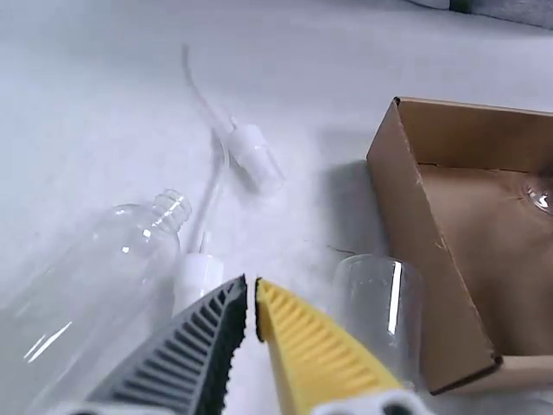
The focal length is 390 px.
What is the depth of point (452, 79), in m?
0.347
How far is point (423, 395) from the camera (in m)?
0.186
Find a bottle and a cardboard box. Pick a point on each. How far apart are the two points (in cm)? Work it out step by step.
Bottle: at (87, 296), depth ≈ 19.0 cm
Cardboard box: at (450, 163), depth ≈ 27.3 cm
Difference in the image plane ≈ 22.5 cm
Depth difference = 27.3 − 19.0 = 8.3 cm
Distance = √(difference in the image plane² + depth difference²) = √(22.5² + 8.3²) = 24.0 cm
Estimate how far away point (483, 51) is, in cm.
38.5
